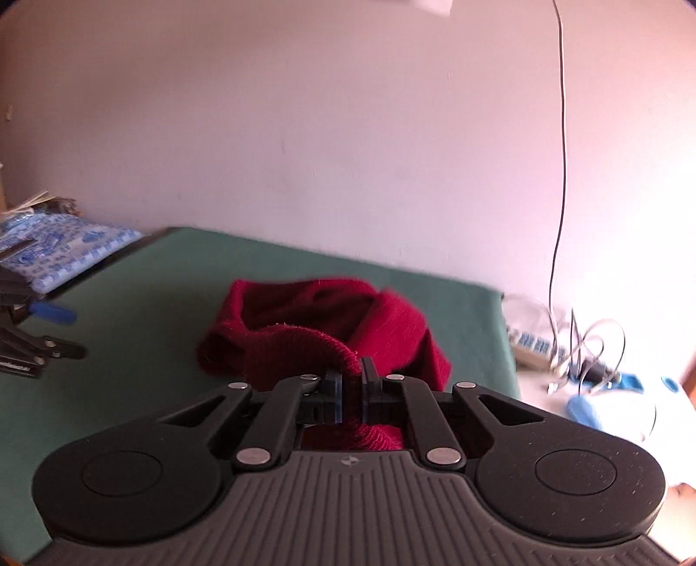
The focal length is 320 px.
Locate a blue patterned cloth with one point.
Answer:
(65, 252)

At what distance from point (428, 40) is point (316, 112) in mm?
269

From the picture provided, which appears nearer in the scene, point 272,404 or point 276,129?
point 272,404

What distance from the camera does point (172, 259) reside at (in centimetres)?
61.4

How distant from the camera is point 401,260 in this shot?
0.692 m

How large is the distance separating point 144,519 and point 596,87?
78.7 cm

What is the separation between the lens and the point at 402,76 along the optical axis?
0.519 metres

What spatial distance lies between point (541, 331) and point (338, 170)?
58.8 centimetres

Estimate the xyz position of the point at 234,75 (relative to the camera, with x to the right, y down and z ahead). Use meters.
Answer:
(-0.260, -0.471, 0.570)

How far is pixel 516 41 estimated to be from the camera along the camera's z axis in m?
0.427

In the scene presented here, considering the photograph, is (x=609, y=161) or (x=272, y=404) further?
(x=609, y=161)

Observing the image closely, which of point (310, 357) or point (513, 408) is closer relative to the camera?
point (513, 408)

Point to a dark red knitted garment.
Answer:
[322, 330]

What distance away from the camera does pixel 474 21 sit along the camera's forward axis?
1.409 feet

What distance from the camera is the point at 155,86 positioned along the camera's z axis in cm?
59.9

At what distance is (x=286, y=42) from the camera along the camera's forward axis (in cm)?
52.1

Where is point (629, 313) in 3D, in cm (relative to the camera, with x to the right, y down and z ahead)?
(70.3, 5.8, 60.7)

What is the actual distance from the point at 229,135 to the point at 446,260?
55.6 centimetres

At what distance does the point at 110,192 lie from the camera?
76.1 centimetres

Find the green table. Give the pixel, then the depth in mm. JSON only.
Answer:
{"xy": [144, 296], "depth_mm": 483}
